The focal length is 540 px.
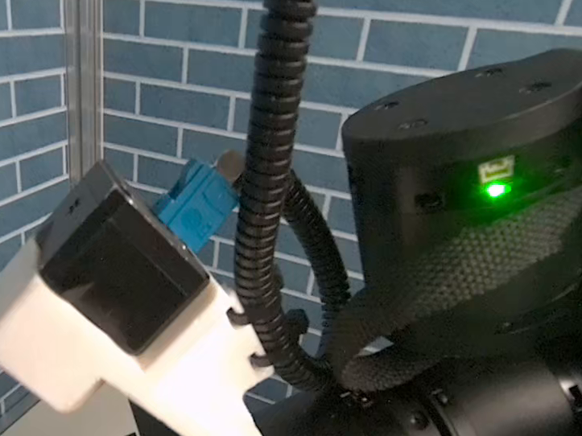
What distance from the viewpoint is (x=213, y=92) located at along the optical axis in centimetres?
65.4

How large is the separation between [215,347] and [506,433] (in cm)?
8.8

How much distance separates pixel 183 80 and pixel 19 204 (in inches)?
9.54

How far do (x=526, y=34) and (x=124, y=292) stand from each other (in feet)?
1.732

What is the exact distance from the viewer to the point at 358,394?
168 millimetres

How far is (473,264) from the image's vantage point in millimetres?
141

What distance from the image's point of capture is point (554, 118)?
13.7 cm

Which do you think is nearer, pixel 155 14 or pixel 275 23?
pixel 275 23

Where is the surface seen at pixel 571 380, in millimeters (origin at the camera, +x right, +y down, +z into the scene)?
(77, 45, 172)

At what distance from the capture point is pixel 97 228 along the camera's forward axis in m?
0.106

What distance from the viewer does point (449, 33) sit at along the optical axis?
575mm

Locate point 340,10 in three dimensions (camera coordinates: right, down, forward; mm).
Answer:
(39, -186, 596)

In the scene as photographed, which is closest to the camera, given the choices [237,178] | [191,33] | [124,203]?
[124,203]

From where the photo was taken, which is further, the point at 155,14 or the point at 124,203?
the point at 155,14

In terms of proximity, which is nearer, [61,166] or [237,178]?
[237,178]

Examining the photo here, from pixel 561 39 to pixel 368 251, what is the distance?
470 millimetres

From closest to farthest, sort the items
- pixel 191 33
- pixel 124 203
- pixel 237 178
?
pixel 124 203
pixel 237 178
pixel 191 33

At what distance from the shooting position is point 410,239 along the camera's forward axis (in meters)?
0.144

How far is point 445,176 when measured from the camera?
139mm

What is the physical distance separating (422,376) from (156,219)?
0.320ft

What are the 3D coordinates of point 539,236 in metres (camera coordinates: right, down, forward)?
(0.055, 0.006, 0.142)

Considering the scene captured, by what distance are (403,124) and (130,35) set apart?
58.9cm

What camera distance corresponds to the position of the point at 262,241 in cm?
12.9
